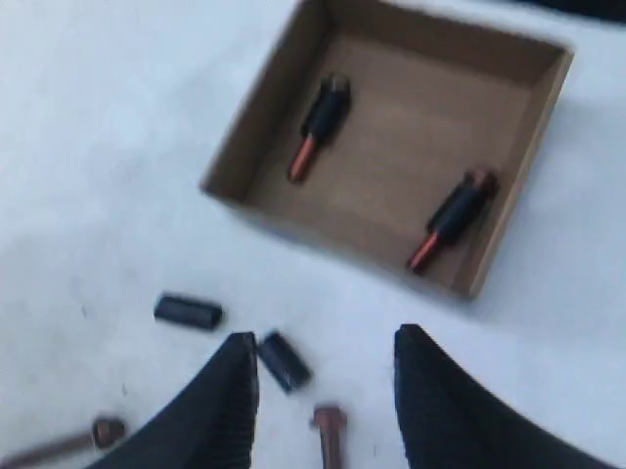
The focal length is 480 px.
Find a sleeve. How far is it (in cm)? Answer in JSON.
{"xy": [284, 362], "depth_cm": 23.8}
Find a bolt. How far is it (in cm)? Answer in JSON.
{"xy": [332, 430], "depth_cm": 23.6}
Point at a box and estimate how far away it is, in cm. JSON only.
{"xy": [258, 108], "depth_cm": 25.5}
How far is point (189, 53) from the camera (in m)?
0.292
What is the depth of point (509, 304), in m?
0.245
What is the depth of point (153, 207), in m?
0.277
